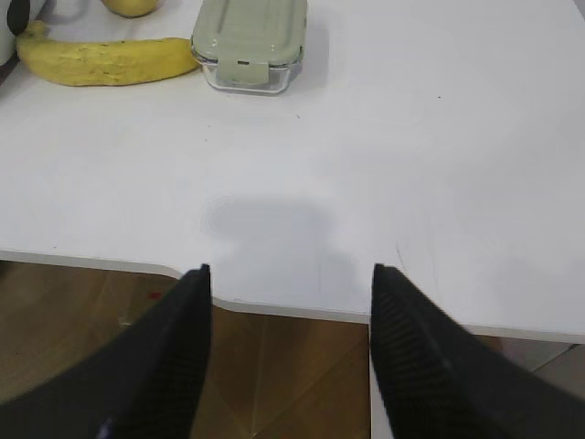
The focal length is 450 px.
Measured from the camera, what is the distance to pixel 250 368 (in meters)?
1.10

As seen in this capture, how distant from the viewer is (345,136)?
1.436 feet

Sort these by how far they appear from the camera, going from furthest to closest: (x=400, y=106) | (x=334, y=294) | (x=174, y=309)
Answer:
(x=400, y=106) > (x=334, y=294) > (x=174, y=309)

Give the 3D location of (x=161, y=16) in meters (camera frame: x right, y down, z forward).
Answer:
(-0.157, -0.220, 0.534)

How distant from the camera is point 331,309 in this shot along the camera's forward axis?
33.5 centimetres

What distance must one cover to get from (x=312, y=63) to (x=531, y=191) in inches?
10.22

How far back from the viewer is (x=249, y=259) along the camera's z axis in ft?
1.17

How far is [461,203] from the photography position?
398mm

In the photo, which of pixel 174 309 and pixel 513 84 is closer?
pixel 174 309

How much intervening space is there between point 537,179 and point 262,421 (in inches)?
33.51

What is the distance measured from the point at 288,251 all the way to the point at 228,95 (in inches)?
7.58

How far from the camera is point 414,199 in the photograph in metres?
0.40

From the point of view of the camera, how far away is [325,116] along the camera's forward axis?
0.45 m

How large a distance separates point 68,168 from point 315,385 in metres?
0.87

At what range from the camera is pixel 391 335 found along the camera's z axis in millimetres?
102

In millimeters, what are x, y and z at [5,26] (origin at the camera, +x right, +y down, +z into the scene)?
(-281, -172, 438)

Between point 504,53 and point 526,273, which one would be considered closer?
point 526,273

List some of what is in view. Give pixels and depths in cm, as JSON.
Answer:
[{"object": "lunch box", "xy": [249, 42], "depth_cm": 41.6}, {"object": "table", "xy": [438, 164], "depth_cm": 42.4}]
